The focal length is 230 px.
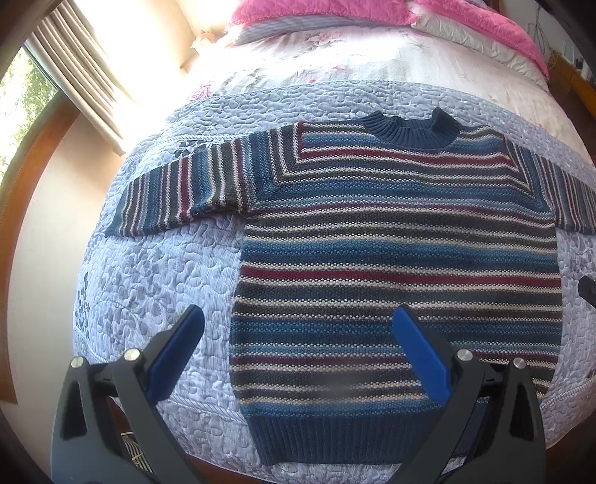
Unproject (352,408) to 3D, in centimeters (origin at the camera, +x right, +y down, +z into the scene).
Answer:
(6.4, 19.3, 21.5)

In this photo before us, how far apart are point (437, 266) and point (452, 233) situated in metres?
0.050

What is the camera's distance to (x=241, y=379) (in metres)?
0.248

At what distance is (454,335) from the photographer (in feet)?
0.700

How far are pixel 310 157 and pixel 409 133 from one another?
0.591ft

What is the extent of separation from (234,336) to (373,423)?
207 mm

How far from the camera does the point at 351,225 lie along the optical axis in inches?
11.44

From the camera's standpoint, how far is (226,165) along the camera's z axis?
0.375 metres

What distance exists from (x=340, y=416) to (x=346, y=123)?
44.8 centimetres

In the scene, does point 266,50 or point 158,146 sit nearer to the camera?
point 158,146

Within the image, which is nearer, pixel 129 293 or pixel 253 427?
pixel 253 427

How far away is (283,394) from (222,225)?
0.262 metres

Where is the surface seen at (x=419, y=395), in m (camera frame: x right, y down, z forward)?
(0.144, 0.180, 0.201)

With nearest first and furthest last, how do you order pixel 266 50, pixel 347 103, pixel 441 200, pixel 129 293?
1. pixel 441 200
2. pixel 129 293
3. pixel 347 103
4. pixel 266 50

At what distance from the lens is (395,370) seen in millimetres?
222

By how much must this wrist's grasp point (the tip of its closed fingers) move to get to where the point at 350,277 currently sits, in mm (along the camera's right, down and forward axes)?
(62, 4, 138)

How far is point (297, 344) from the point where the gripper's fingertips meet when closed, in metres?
0.149

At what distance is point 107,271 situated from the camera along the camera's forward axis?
33.0cm

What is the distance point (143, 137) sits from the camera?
0.490 meters

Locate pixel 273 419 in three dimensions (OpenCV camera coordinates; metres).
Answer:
(-0.031, 0.215, 0.223)

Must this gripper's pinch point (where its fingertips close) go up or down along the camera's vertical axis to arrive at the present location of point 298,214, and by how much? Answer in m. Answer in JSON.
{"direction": "up", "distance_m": 0.079}

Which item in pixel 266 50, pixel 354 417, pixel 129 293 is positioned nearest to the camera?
pixel 354 417

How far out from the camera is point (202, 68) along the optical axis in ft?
1.972

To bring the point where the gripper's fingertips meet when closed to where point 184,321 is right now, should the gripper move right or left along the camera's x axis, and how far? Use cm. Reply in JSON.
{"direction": "left", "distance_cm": 5.5}

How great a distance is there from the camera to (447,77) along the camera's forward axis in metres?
0.366

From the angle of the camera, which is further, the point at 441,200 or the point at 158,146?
the point at 158,146

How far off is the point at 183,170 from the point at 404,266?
40.6 cm
